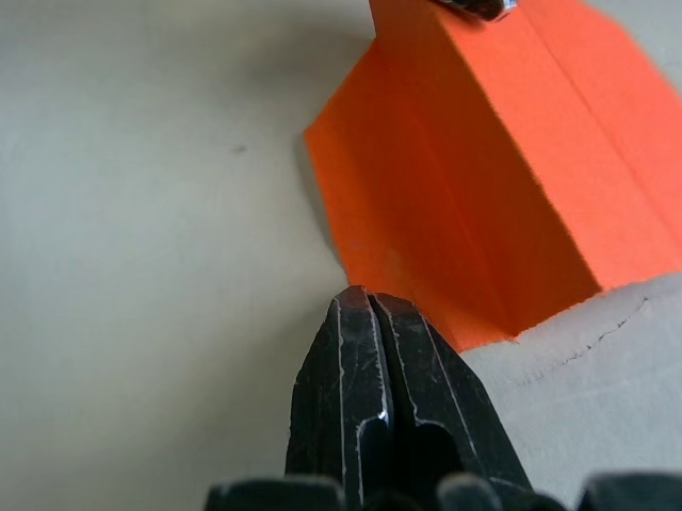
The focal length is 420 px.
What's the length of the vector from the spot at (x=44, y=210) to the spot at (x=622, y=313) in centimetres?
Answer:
16.0
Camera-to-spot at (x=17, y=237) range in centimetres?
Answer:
11.1
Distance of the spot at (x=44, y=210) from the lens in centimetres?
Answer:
11.6
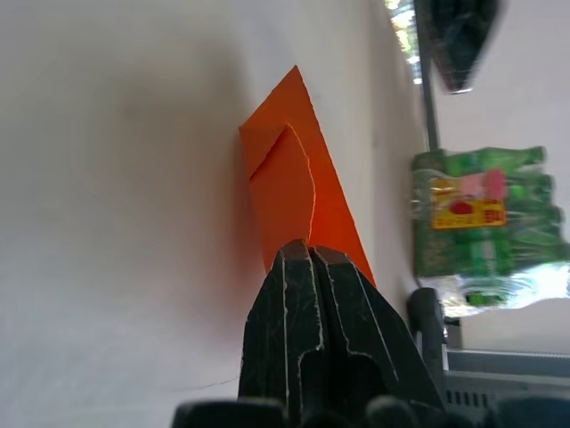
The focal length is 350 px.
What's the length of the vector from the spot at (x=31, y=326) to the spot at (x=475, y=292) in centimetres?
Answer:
46.9
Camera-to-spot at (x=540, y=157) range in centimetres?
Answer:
42.0
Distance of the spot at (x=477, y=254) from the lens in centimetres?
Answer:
39.6
